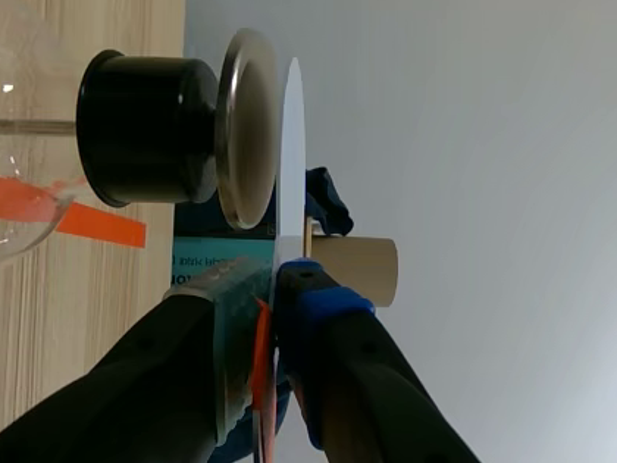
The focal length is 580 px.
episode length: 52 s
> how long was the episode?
52 s
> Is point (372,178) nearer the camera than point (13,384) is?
No
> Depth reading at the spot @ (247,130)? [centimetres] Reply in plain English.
About 13.4 centimetres from the camera.
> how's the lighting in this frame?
Rather dim, with the gripper fingers mostly in shadow.
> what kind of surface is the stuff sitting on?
light wood-grain surface
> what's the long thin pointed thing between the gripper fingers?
looks like a knife blade
